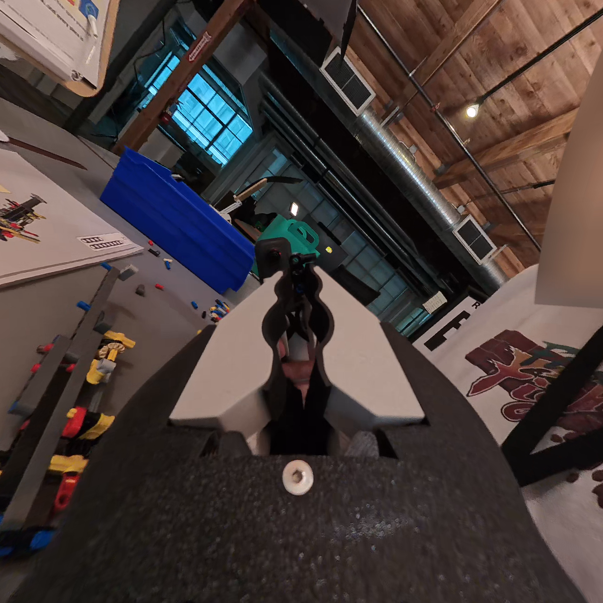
The range from the camera to the instruction booklet at [49, 228] is 275 mm.
The estimated depth of the blue pin at [297, 287] from the camera is 143 mm.
From the viewpoint of this photo, point [402, 104] is 3146 mm away.
